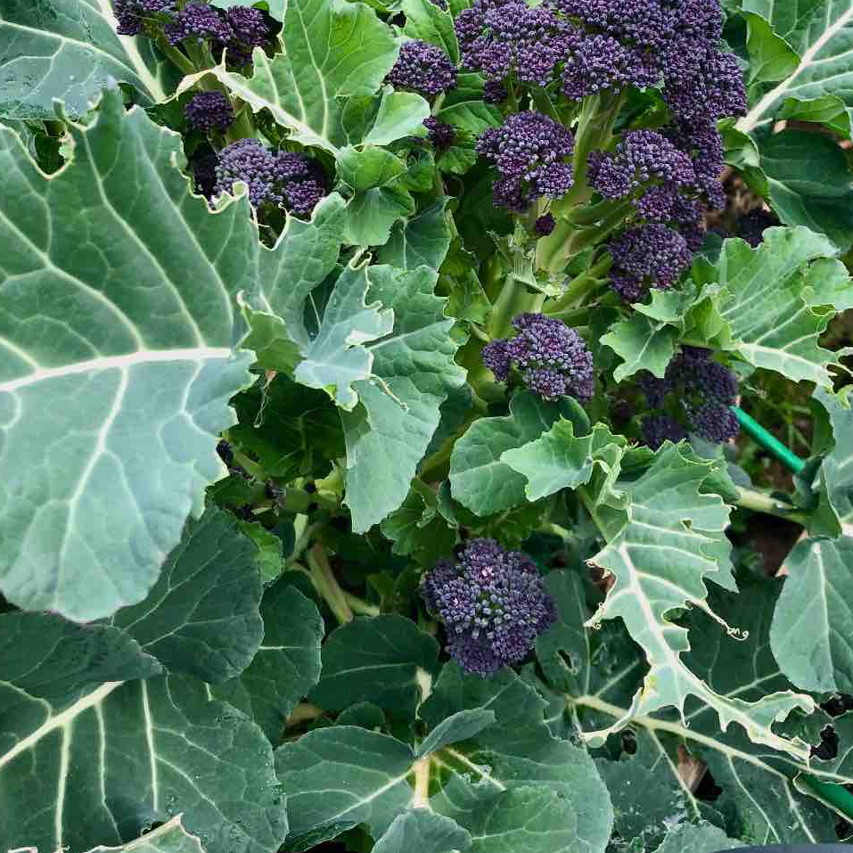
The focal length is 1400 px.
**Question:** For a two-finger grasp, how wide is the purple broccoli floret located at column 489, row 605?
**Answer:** 6.4 centimetres

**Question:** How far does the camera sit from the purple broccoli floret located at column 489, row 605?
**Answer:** 69.5 centimetres

